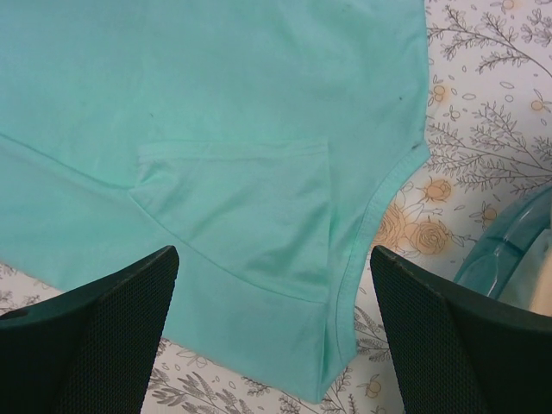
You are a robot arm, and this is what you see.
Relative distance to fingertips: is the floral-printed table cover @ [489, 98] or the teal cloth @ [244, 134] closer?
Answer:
teal cloth
